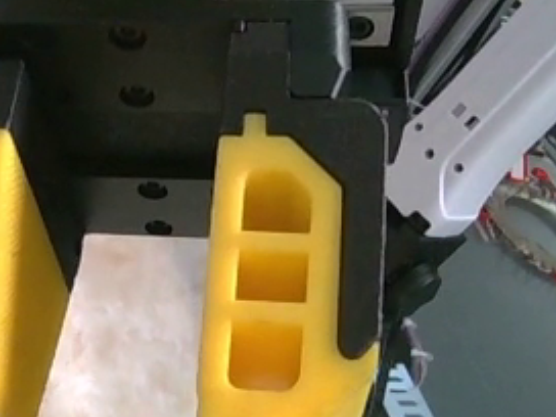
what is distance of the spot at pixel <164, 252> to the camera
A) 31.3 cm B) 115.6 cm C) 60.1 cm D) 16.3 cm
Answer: C) 60.1 cm
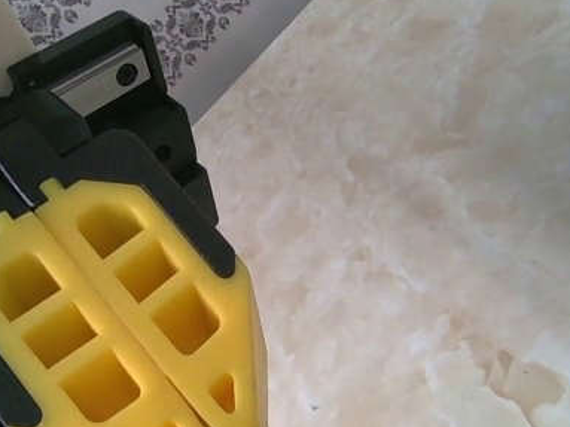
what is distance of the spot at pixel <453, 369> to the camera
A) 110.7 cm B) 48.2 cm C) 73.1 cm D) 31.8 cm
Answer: D) 31.8 cm
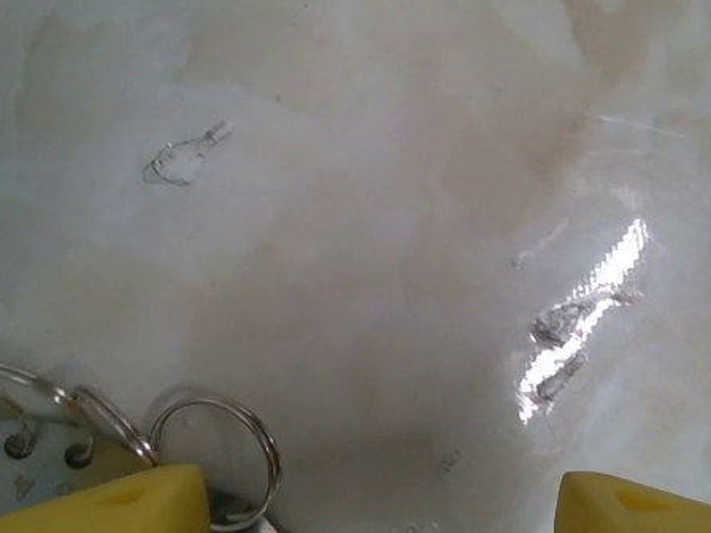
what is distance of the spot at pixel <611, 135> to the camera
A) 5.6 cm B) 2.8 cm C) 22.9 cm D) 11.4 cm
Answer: D) 11.4 cm
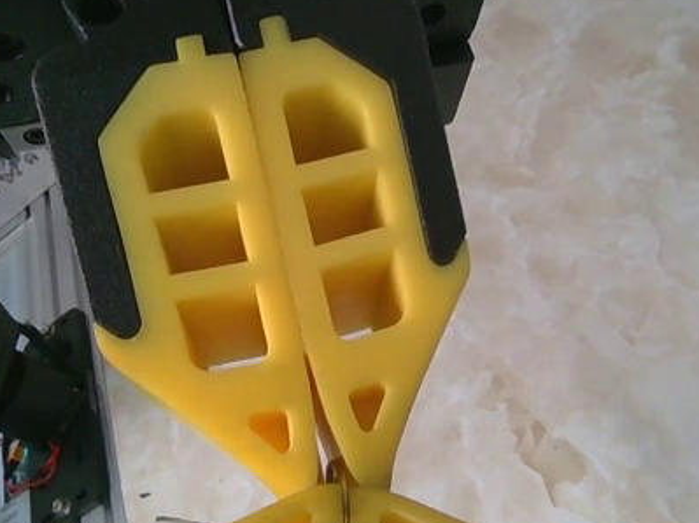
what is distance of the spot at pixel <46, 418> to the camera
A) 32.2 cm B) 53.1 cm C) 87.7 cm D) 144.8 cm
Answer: B) 53.1 cm
